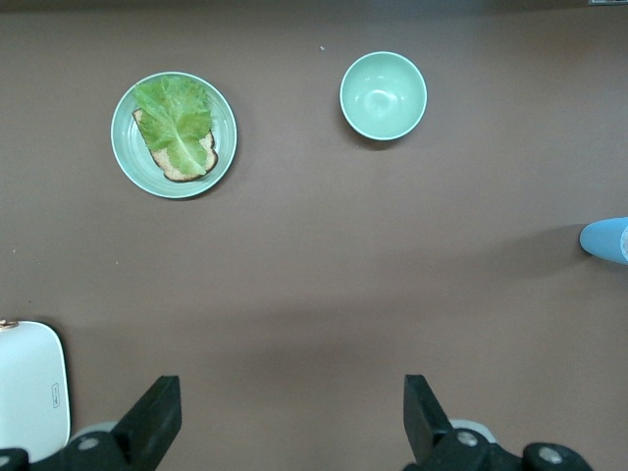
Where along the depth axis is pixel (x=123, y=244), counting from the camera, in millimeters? approximately 637 millimeters
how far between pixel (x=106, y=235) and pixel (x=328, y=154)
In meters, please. approximately 0.397 meters
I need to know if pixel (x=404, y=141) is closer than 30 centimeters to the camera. no
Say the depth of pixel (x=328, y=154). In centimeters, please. approximately 64.0 centimeters
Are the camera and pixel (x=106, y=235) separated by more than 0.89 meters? no
